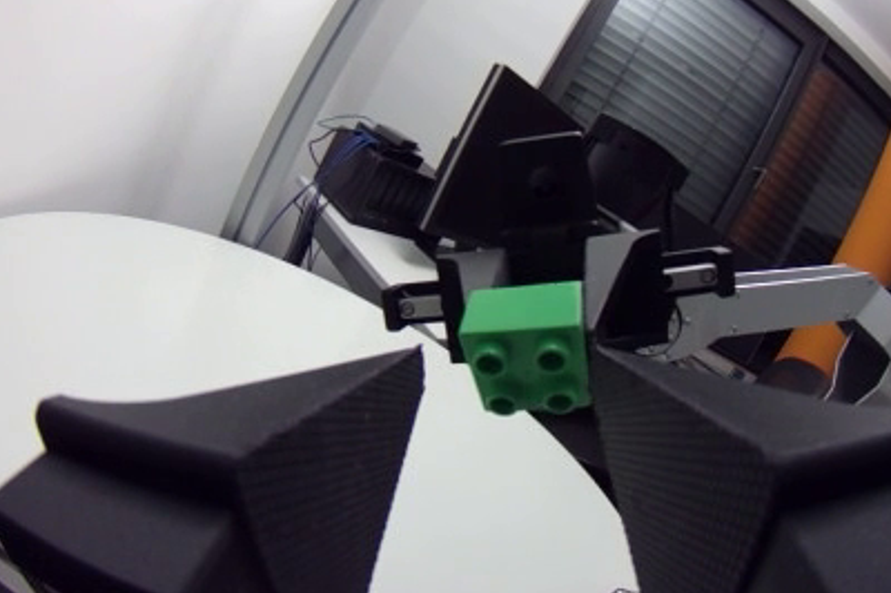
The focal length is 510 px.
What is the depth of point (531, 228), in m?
0.237
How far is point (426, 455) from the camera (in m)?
0.578
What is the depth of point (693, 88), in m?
2.668
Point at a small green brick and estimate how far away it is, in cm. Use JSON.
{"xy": [522, 331], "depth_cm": 12.4}
